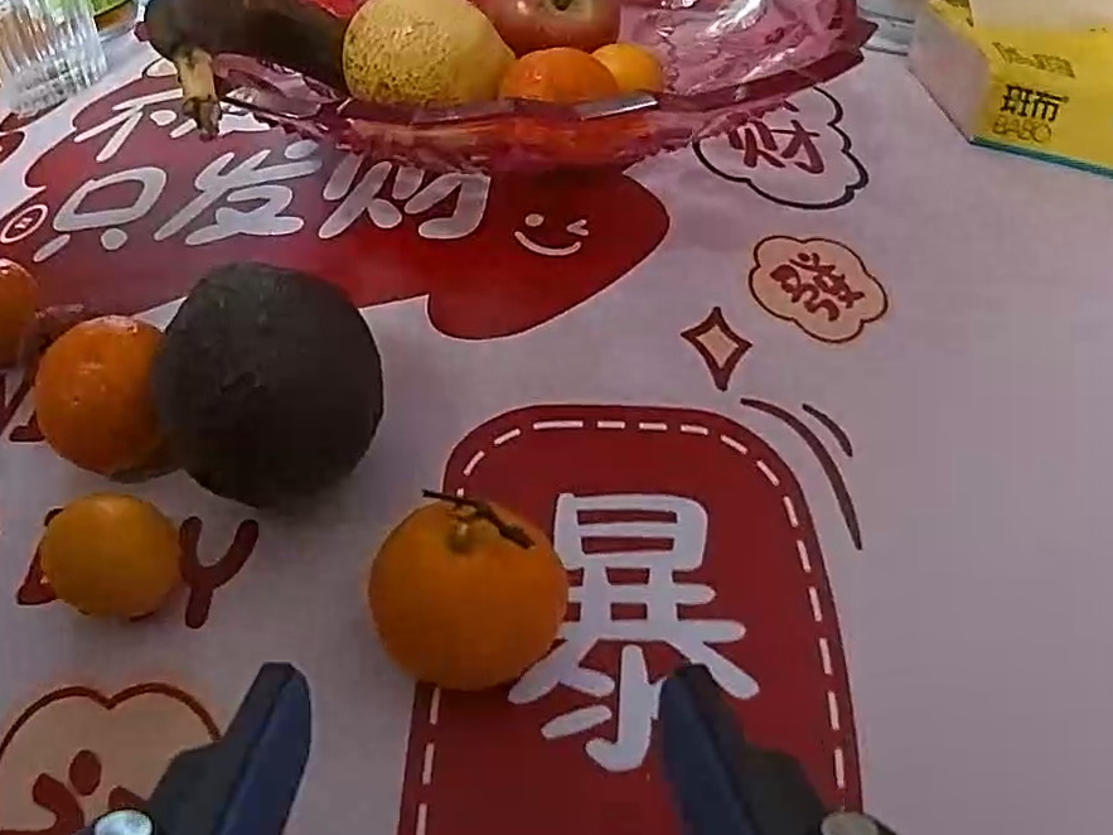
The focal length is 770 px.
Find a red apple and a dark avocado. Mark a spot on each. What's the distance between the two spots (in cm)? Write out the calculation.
Red apple: pixel (546, 0), depth: about 28.6 cm
Dark avocado: pixel (266, 376), depth: about 15.7 cm
Difference in the image plane: about 19.8 cm
Depth difference = 28.6 - 15.7 = 12.9 cm
Total distance = sqrt(difference in the image plane^2 + depth difference^2) = sqrt(19.8^2 + 12.9^2) = 23.6 cm
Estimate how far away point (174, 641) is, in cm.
17.3
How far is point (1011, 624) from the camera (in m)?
0.158
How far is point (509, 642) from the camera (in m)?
0.143
